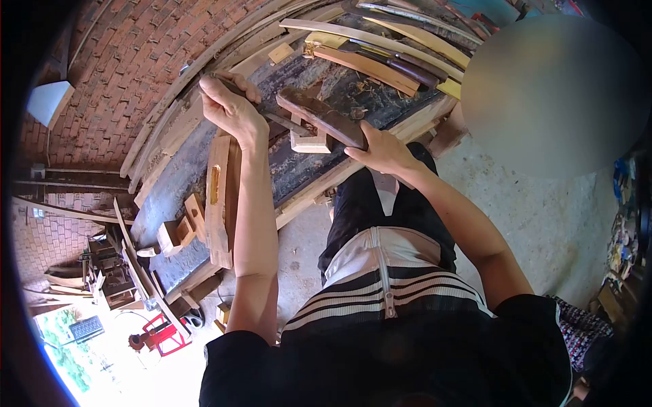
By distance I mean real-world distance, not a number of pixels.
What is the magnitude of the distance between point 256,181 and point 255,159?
1.24 inches

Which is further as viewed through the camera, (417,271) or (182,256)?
(182,256)

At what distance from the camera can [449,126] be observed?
2.330 ft

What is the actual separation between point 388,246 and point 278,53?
605 mm

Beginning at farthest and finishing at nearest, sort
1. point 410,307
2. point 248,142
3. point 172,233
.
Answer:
point 172,233 > point 248,142 > point 410,307

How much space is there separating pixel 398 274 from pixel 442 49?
1.924ft

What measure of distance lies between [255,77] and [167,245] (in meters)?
0.61

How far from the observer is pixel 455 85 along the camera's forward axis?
39.8 cm

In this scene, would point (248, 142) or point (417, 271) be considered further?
point (248, 142)

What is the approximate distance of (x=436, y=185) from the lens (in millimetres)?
306

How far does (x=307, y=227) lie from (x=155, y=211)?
0.81 metres

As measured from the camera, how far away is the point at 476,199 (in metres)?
1.02

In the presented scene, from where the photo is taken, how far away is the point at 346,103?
1.536 ft

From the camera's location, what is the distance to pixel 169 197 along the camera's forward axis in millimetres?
597

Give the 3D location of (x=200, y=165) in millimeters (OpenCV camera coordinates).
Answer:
(-420, -127, 562)

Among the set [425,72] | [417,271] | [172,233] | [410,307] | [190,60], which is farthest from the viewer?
[190,60]

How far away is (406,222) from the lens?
481mm

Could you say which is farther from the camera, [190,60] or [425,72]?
[190,60]

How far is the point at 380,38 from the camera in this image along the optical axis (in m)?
0.43

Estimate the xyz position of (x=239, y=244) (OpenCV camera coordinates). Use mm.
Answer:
(-144, 60, 297)

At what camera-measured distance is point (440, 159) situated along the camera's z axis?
1.01m

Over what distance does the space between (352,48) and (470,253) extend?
21.33 inches

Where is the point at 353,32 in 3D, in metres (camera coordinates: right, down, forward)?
(0.059, -0.490, 0.436)
